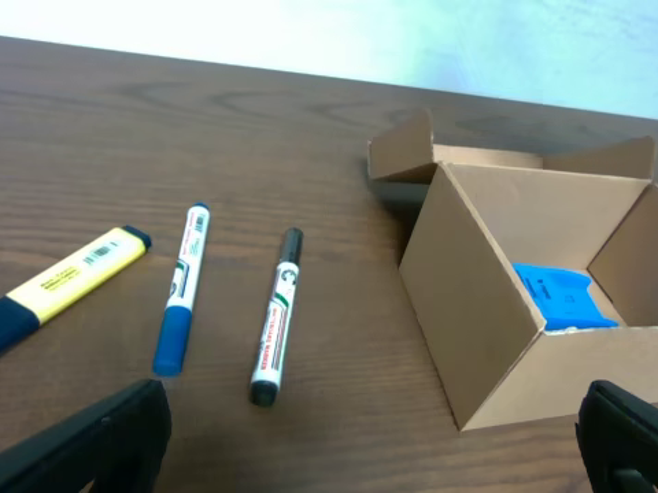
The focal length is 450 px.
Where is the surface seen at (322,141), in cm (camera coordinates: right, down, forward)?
(-0.6, -11.1, 47.3)

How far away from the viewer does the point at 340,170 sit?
439 millimetres

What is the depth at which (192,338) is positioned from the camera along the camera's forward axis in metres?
0.273

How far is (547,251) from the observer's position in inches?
14.19

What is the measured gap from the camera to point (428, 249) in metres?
0.296

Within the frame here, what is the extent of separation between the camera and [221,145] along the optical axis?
0.430 meters

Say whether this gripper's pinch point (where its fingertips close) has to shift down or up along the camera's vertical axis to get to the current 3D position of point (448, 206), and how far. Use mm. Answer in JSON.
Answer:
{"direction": "up", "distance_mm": 59}

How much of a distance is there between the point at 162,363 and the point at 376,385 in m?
0.121

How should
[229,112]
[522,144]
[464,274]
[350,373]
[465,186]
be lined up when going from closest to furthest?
[464,274] < [350,373] < [465,186] < [229,112] < [522,144]

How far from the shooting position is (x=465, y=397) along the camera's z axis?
24.8 cm

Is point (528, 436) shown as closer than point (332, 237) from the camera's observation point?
Yes

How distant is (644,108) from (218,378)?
0.860m

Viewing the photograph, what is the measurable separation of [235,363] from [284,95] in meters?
0.368

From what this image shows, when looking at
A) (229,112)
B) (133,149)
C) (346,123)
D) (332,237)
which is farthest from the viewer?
(346,123)

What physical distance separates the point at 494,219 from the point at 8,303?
0.306 m

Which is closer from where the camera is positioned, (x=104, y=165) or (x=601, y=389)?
(x=601, y=389)

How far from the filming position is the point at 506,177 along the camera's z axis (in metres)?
0.298

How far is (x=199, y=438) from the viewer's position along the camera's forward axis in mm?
230

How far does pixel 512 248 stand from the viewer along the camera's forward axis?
0.349 m

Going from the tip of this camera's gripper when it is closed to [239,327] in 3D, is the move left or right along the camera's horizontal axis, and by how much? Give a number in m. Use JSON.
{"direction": "left", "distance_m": 0.063}

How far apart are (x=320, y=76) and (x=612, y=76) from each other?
48.5 centimetres

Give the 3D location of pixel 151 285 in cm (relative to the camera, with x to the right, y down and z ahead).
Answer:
(-11.3, 2.5, 29.6)

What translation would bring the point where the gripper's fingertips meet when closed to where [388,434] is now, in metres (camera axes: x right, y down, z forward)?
(0.025, 0.072, 0.152)

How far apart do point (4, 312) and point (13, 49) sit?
37.7 centimetres

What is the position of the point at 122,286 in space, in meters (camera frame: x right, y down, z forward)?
(-0.129, 0.025, 0.292)

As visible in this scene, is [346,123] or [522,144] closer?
[346,123]

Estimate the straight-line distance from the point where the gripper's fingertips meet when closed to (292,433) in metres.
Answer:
0.161
